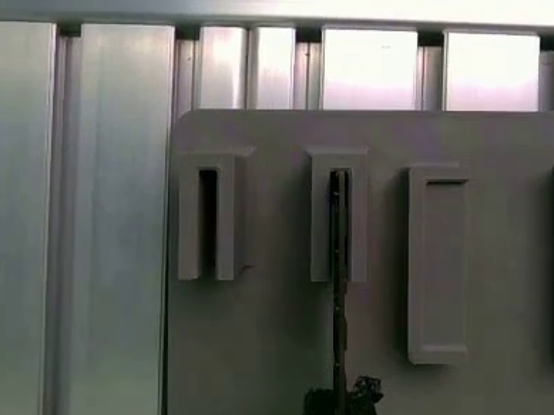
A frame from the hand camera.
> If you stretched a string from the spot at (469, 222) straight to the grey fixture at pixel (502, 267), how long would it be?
1.8 cm
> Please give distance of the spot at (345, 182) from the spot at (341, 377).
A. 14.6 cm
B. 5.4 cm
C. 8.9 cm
B
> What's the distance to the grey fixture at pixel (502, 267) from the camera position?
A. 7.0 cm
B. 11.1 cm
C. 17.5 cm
C
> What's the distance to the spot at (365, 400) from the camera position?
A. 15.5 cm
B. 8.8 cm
A
